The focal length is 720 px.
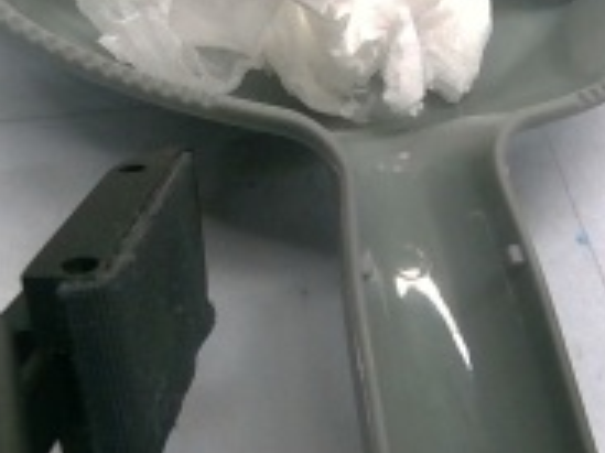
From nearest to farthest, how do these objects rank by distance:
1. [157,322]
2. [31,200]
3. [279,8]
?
[157,322], [279,8], [31,200]

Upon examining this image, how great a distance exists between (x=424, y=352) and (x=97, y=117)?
0.08m

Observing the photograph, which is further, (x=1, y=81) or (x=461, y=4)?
(x=1, y=81)

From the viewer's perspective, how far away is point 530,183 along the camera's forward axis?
0.15 metres

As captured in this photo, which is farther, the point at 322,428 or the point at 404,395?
the point at 322,428

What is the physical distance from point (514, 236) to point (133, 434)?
5.1 centimetres

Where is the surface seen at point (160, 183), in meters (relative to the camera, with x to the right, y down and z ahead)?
(-0.017, -0.005, 0.088)

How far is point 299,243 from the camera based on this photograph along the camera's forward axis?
0.438 ft

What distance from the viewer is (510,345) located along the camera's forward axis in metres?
0.09

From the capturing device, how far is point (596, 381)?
12.9 centimetres

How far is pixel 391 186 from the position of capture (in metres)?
0.10

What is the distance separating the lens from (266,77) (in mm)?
118

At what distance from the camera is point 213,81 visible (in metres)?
0.11

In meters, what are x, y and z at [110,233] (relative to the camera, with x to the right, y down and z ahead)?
(-0.020, 0.001, 0.078)

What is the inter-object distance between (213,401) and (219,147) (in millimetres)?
49

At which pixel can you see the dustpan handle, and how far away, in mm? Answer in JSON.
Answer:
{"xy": [454, 368], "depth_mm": 84}

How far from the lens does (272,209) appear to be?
0.14 metres
